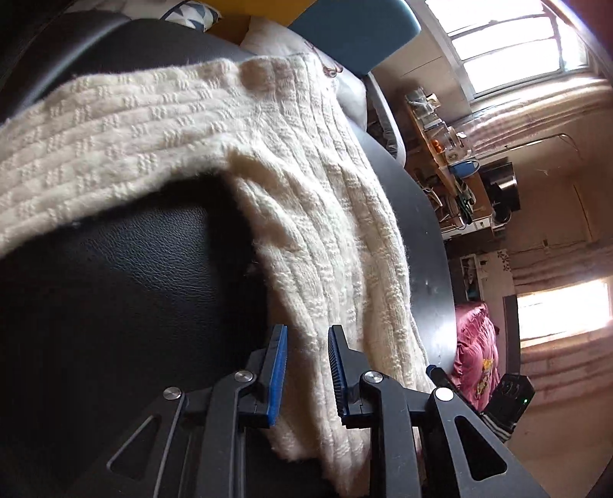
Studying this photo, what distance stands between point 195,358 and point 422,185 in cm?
133.4

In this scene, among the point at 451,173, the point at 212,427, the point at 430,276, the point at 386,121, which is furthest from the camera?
the point at 451,173

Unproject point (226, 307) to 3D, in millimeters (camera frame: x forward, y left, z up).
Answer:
(156, 55, -27)

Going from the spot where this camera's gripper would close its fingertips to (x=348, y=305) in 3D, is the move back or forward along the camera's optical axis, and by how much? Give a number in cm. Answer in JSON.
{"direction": "forward", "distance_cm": 5.4}

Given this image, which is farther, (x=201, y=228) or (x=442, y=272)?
(x=442, y=272)

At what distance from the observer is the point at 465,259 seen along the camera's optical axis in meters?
2.271

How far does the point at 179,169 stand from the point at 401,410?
7.16 inches

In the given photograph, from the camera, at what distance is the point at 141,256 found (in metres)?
0.121

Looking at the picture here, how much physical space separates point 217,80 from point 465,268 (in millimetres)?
2852

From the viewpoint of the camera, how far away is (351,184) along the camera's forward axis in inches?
8.46

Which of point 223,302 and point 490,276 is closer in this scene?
point 223,302

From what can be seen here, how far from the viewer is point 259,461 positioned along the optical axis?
0.137 m

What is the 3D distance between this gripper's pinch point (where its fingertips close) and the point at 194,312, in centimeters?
7.3

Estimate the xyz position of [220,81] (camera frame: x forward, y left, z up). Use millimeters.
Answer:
(160, 80, 178)

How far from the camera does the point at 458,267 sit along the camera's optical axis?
229.6cm

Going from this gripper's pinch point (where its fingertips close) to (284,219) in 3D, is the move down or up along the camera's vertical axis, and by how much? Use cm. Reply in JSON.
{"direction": "up", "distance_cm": 6.8}

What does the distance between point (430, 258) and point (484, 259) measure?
2394 mm

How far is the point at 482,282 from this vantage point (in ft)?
7.020

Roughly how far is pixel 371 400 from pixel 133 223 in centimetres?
16.1

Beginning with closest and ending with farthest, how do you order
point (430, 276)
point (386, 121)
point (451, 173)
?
point (430, 276) → point (386, 121) → point (451, 173)

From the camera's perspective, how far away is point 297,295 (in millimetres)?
148

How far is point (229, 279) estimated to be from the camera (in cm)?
16.2

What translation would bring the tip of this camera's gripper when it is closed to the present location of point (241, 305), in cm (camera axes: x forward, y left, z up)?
(3.3, 4.6, 0.9)

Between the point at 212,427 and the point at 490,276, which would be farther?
the point at 490,276

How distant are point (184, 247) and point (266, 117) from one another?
0.442 ft

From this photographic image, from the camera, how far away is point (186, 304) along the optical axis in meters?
0.137

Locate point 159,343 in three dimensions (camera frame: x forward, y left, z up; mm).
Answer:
(118, 89, -46)
